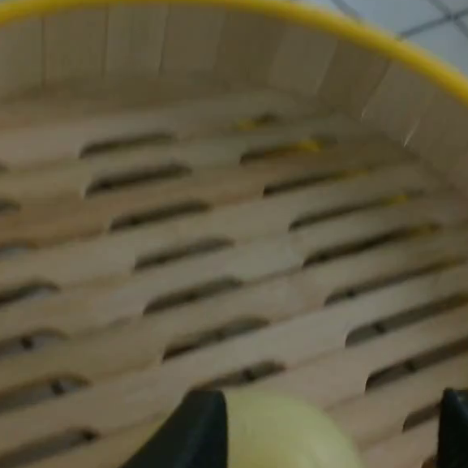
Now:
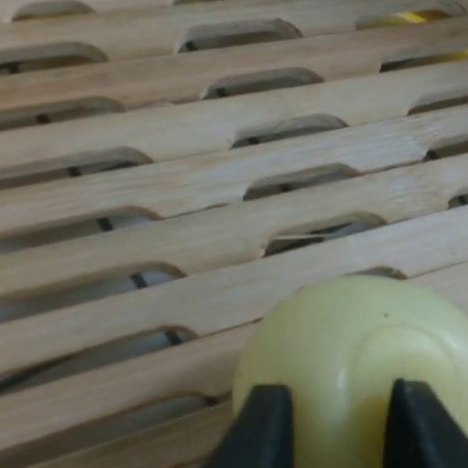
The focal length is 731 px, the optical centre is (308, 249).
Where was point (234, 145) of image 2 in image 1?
[134, 269]
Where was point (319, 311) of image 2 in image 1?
hidden
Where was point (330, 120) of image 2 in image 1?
[219, 240]
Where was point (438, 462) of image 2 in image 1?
on the gripper
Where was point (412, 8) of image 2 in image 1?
[292, 132]
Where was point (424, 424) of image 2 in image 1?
on the gripper
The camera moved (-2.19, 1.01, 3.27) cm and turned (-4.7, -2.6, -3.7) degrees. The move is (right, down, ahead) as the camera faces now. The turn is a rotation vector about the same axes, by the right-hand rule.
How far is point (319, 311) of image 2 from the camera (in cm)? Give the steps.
Same point in image 1: hidden, so can't triangulate
Depth ≈ 12.2 cm
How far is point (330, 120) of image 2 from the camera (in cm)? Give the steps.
Same point in image 1: (219, 240)
Lens distortion: small
Corrected for the turn = (219, 240) rotated by (4.7, 2.6, 3.7) degrees = (255, 175)
Parallax in x = 255 − 330 = -75 px
Pixels from centre = 255 − 308 = -53 px
Depth = (focal length × move right − pixels from centre × move ahead) / parallax = (731 × (-2.19) − (-53) × 3.27) / (-75) = (-1600.89 − (-173.31)) / (-75) = -1427.58 / (-75) = 19.0 cm
